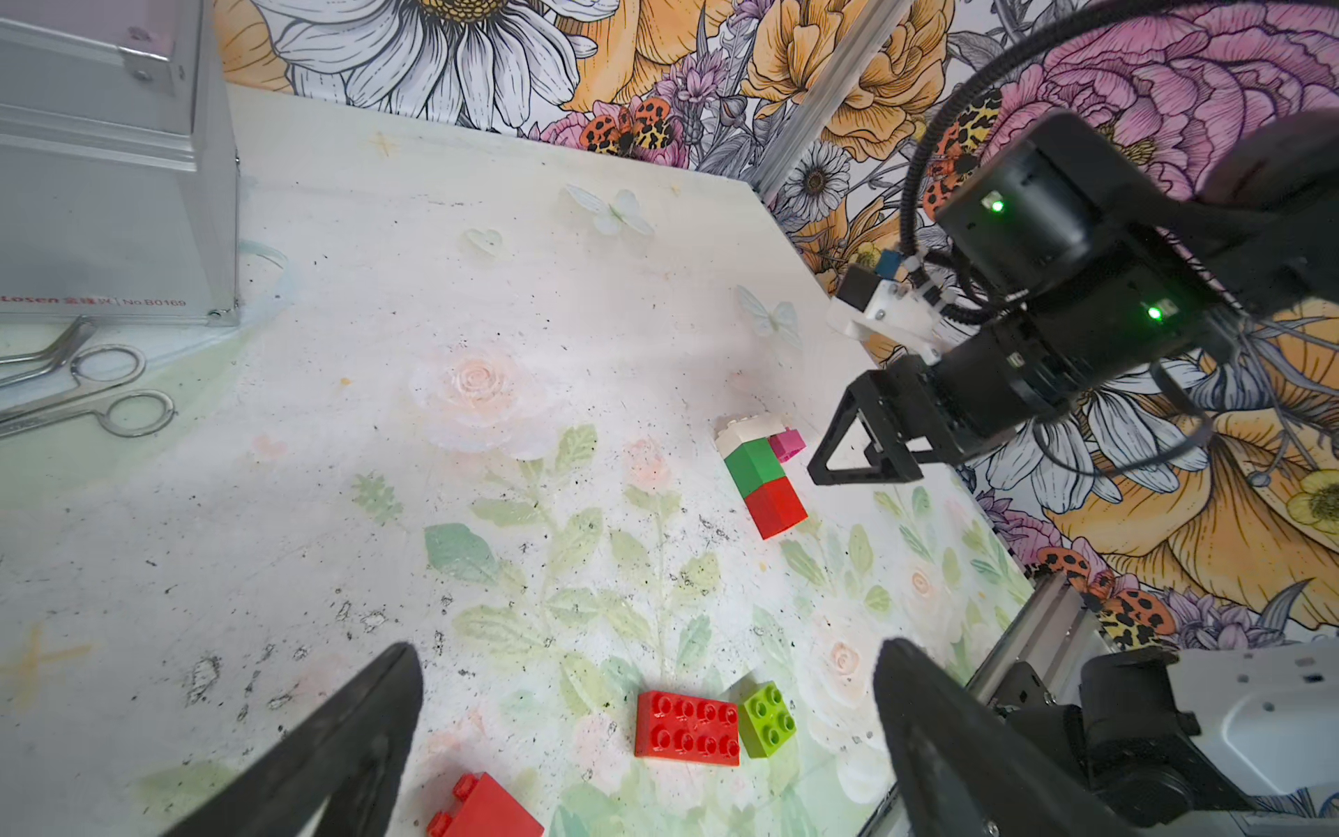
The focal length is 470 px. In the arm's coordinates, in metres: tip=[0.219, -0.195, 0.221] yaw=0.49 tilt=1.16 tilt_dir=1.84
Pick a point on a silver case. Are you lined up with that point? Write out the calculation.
Silver case: pixel (109, 181)
Where the gripper would land if lowered vertically: (474, 737)
Gap right in the image ≈ -0.224 m
Gap up in the image ≈ 0.196 m
Image right, in the arm's axes = (cos(yaw), sin(yaw)) = (cos(0.49), sin(0.49)) = (0.882, 0.471)
Image up, in the arm's axes = (-sin(yaw), cos(yaw)) = (-0.471, 0.882)
Move = gap right · image right + gap up · image up = -0.224 · (0.882, 0.471) + 0.196 · (-0.471, 0.882) = (-0.290, 0.067) m
New position = tip + move = (0.219, -0.195) + (-0.290, 0.067) = (-0.071, -0.128) m
Length of the move = √((-0.290)² + 0.067²) = 0.298 m
Lined up (within 0.02 m)? 0.298 ≥ 0.02, so no
